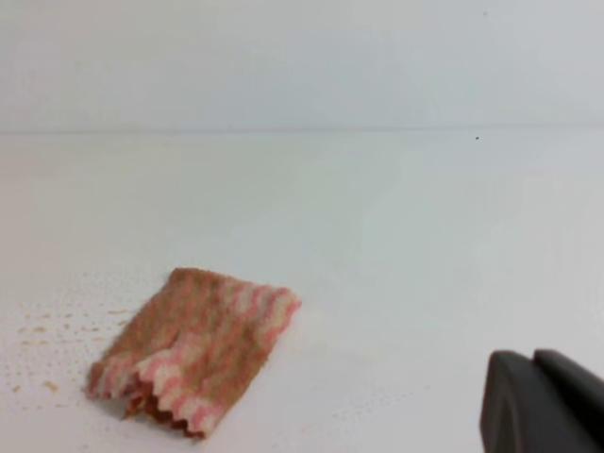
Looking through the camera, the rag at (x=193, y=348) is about 14.4 in away.
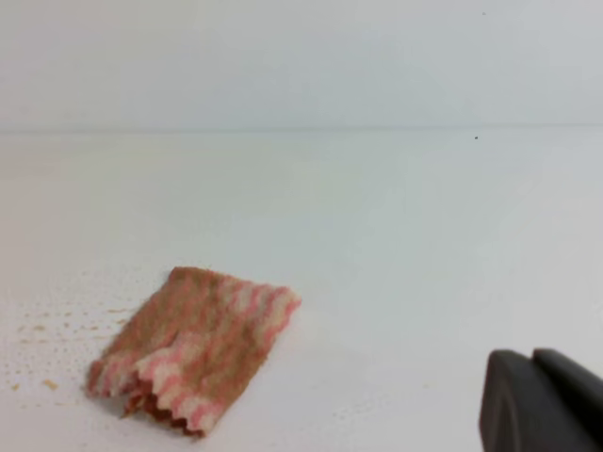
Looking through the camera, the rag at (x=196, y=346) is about 14.5 in away.
